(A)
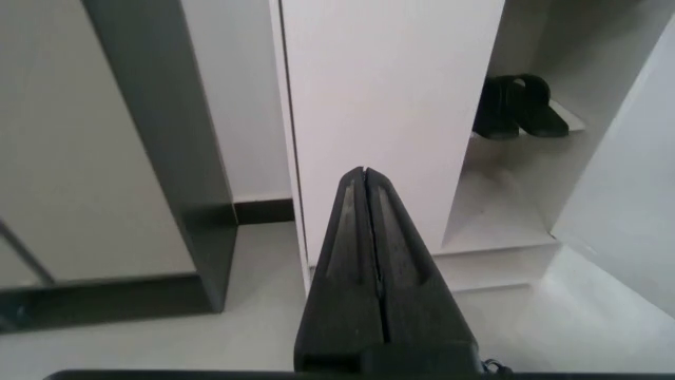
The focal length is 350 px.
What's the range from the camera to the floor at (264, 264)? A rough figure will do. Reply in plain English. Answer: It's about 847 millimetres away.
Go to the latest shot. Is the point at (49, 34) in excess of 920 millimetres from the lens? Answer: No
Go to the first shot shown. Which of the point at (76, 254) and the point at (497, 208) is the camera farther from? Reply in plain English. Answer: The point at (497, 208) is the farther one.
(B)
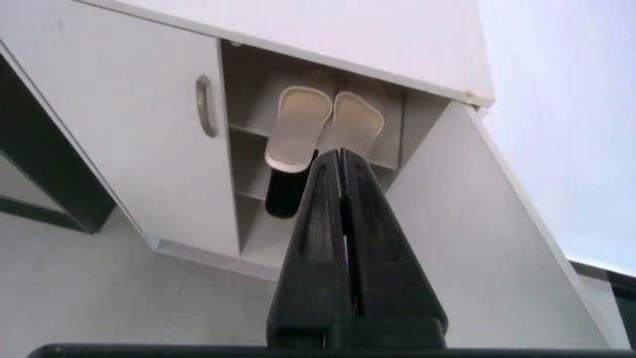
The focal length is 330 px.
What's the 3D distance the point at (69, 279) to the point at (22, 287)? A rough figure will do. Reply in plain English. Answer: Roughly 122 millimetres in a straight line.
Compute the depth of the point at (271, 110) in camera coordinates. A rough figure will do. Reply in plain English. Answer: About 553 millimetres.
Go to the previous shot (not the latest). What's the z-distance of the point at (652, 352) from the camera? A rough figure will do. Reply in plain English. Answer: Roughly 652 millimetres.
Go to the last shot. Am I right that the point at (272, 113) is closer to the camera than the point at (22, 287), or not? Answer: Yes
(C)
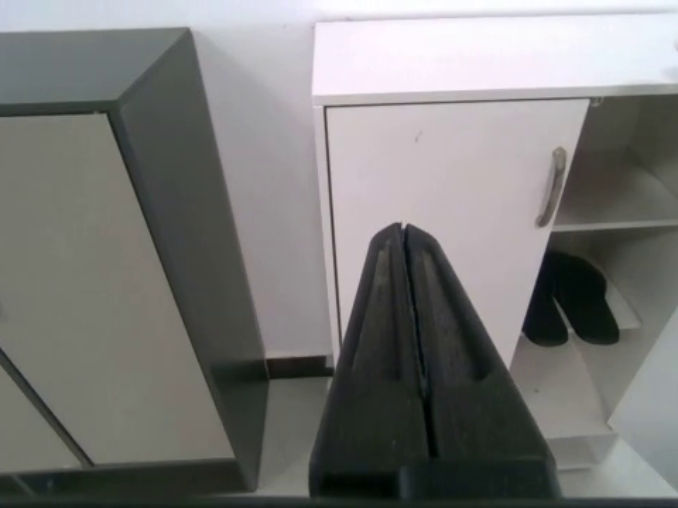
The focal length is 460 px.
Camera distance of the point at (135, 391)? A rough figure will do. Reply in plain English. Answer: About 713 millimetres.
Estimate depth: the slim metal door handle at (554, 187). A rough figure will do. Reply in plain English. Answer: The camera is 504 millimetres from the slim metal door handle at (554, 187).
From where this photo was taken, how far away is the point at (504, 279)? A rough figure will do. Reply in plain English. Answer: Depth: 595 millimetres.
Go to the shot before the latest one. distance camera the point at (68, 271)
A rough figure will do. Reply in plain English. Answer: I'd estimate 980 millimetres.
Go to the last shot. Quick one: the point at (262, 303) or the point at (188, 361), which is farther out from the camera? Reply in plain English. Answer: The point at (262, 303), I'd say.
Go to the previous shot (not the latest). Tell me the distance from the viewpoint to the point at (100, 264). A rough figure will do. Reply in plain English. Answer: Maybe 998 millimetres.
